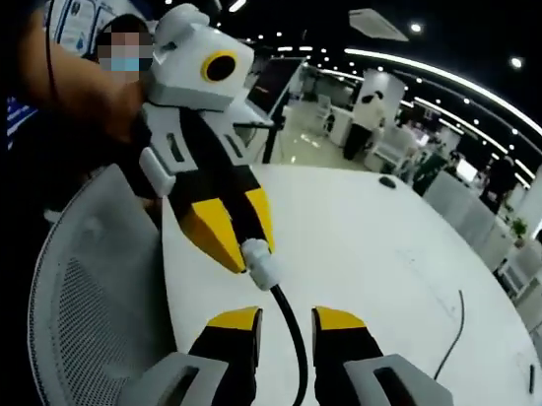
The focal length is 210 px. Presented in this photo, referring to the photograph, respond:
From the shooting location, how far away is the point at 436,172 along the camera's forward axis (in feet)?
6.489

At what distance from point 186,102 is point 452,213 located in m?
1.251

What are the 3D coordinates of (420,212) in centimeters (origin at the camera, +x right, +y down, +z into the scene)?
(68.5, 3.9, 78.4)

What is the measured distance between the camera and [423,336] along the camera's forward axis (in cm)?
28.0

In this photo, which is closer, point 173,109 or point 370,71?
point 173,109

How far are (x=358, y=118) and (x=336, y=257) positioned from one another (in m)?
3.482

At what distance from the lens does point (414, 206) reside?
0.814 meters

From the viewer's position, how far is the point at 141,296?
233 mm

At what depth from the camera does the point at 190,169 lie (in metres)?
0.126

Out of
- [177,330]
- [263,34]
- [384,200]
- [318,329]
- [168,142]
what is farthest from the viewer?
[263,34]

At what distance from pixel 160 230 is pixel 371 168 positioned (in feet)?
12.218

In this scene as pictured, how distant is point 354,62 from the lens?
189.17 inches

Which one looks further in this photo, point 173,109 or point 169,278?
point 169,278

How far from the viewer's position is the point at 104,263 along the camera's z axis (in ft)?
0.620

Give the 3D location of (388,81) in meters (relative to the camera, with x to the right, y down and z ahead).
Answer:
(3.306, -3.507, 4.514)

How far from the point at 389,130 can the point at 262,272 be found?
319.6cm

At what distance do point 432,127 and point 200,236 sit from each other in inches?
163.57

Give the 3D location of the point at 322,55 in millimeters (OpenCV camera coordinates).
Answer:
(1516, -4485, 5044)

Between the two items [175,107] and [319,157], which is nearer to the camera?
[175,107]

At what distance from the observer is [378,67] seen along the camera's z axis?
4530 mm

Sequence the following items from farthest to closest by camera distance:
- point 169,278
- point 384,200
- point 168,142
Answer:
1. point 384,200
2. point 169,278
3. point 168,142

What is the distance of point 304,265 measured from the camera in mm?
390

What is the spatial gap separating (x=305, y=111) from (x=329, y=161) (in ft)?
7.597
